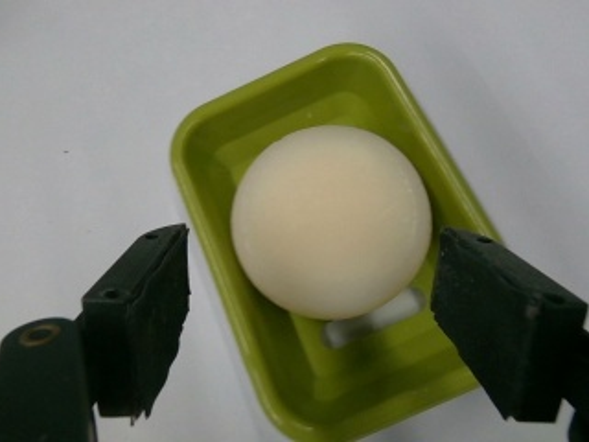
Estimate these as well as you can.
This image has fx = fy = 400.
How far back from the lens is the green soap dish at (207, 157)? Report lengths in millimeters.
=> Around 162 millimeters
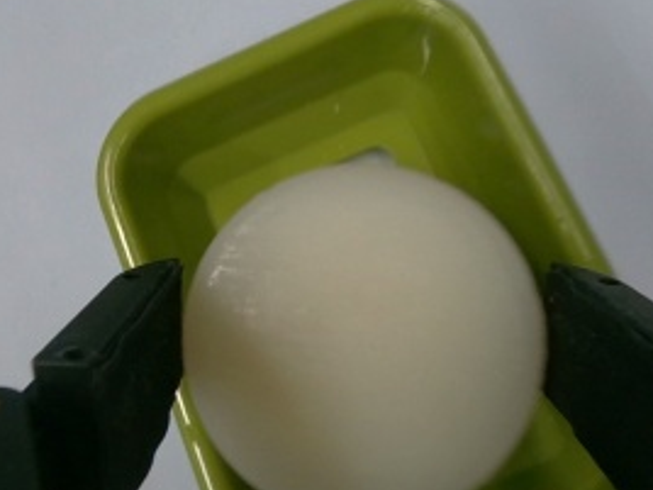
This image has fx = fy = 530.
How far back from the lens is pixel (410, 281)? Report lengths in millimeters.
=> Around 74 millimeters
